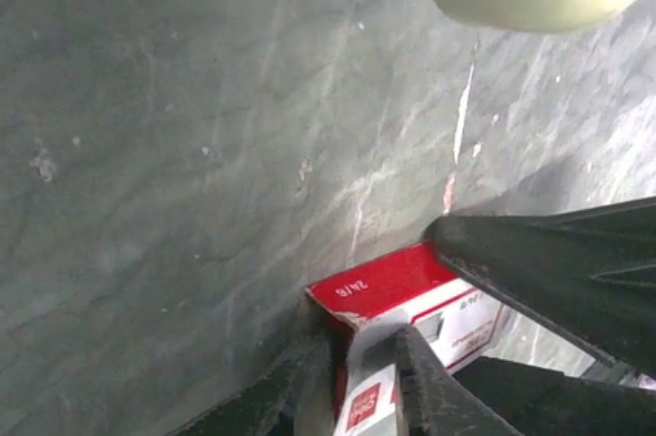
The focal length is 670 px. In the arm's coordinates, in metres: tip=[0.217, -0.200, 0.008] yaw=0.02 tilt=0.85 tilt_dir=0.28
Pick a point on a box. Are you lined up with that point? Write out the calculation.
Box: pixel (398, 290)
Where the gripper would land if it went straight down: (363, 335)
Offset right in the image ≈ 0.009 m
Offset up in the image ≈ 0.008 m
Image right, in the arm's axes = (cos(yaw), sin(yaw)) = (cos(0.02), sin(0.02)) = (1.000, 0.020)
Image up, in the arm's axes = (-sin(yaw), cos(yaw)) = (-0.020, 1.000)
Move = offset right × image right + offset up × image up = 0.009 × (1.000, 0.020) + 0.008 × (-0.020, 1.000) = (0.009, 0.008) m
New position = tip + move = (0.217, -0.200) + (0.009, 0.008) = (0.226, -0.192) m
Distance to move = √(0.009² + 0.008²) = 0.012 m
Lined up (within 0.02 m)? 0.012 < 0.02, so yes
